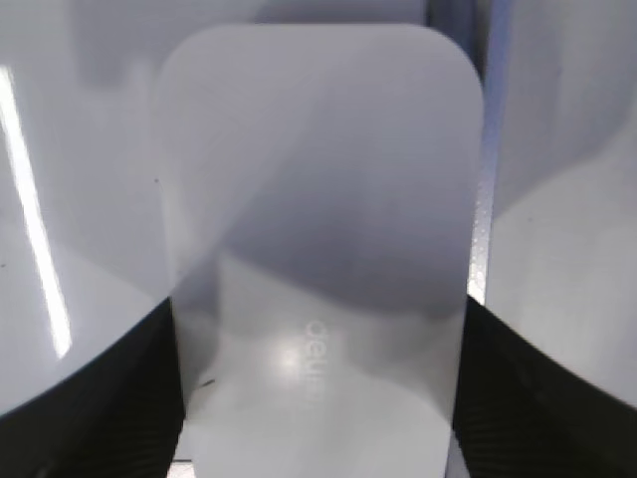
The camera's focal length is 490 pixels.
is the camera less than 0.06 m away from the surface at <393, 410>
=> nope
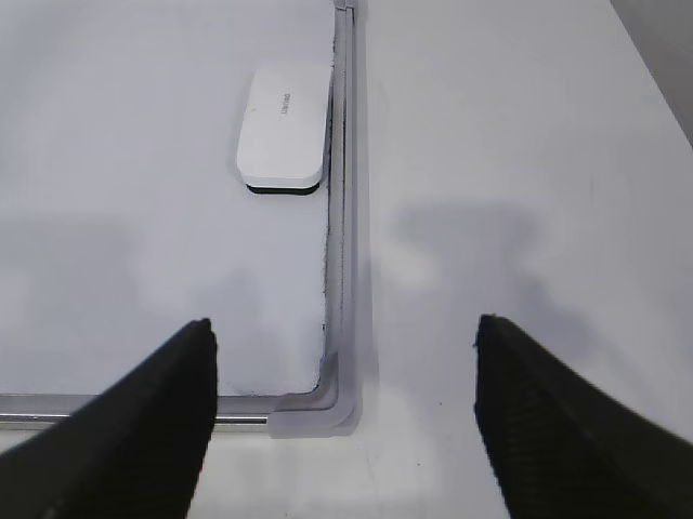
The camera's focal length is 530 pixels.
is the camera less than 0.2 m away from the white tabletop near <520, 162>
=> nope
